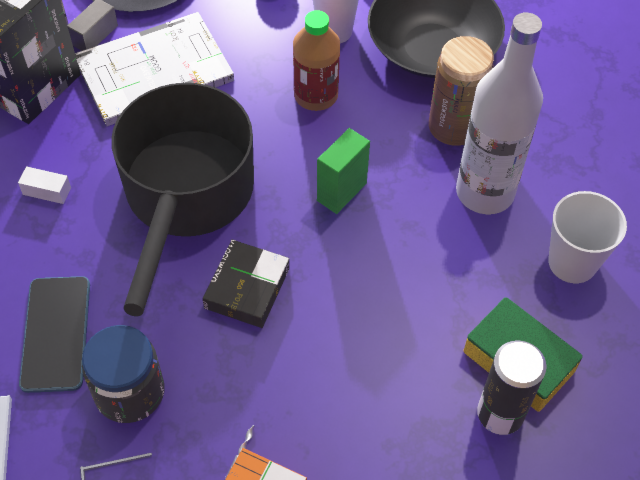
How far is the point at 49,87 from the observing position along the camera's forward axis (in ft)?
4.55

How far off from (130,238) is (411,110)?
41.2 cm

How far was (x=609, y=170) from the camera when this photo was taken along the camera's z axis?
1.36 metres

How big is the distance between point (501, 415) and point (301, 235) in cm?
34.3

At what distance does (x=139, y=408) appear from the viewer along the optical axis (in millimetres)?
1139

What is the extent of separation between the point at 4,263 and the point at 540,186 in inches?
26.67

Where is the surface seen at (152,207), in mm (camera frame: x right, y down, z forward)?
(-201, -39, 1256)

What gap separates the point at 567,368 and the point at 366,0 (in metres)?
0.64

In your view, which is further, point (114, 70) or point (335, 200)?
point (114, 70)

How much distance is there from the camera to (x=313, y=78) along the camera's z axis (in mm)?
1352

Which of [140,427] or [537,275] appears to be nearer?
[140,427]

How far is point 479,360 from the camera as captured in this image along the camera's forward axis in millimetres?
1200

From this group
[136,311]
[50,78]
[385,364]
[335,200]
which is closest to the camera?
[136,311]

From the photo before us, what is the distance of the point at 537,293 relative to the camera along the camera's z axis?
1.26 metres

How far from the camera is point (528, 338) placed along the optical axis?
3.882ft

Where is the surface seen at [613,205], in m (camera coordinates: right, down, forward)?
(0.342, -0.040, 1.221)

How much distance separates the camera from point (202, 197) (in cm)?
123.2
